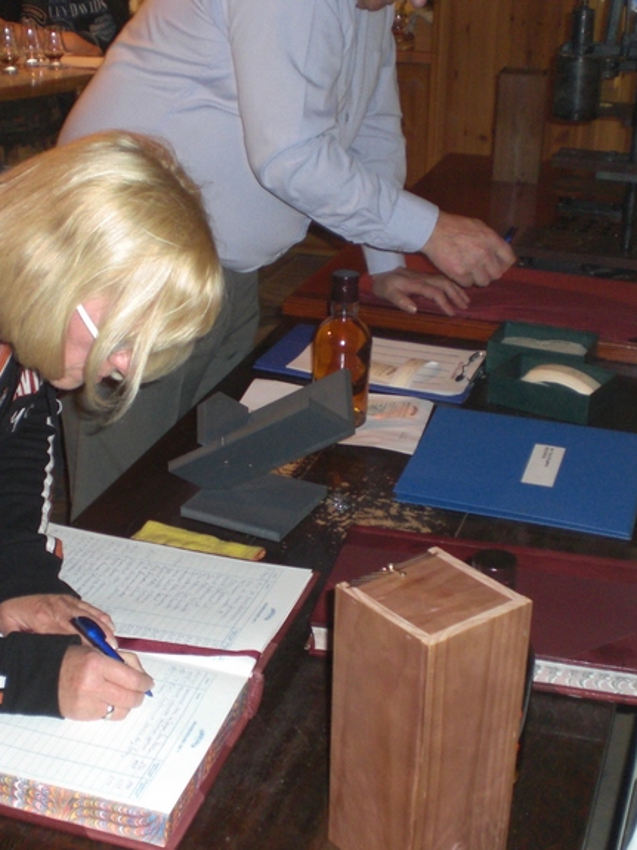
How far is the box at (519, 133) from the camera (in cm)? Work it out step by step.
Edge pixels: (523, 68), (516, 183)
Real size ≈ 26.8 cm
Apparent size = sqrt((523 - 516)^2 + (183 - 68)^2) = 115 px
Focal length ≈ 1300 px
Depth = focal length * real size / apparent size = 1300 * 26.8 / 115 = 303.0 cm
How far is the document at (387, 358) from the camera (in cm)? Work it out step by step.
Edge pixels: (266, 351), (475, 380)
Real size ≈ 36.6 cm
Apparent size = sqrt((475 - 266)^2 + (380 - 351)^2) = 211 px
Depth = focal length * real size / apparent size = 1300 * 36.6 / 211 = 225.5 cm
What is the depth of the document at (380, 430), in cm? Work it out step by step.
Edge pixels: (241, 397), (425, 429)
Real size ≈ 29.7 cm
Apparent size = sqrt((425 - 241)^2 + (429 - 397)^2) = 187 px
Depth = focal length * real size / apparent size = 1300 * 29.7 / 187 = 206.5 cm
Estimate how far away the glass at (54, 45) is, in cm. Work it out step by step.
Edge pixels: (50, 27), (58, 67)
Real size ≈ 11.0 cm
Apparent size = sqrt((58 - 50)^2 + (67 - 27)^2) = 41 px
Depth = focal length * real size / apparent size = 1300 * 11.0 / 41 = 348.8 cm
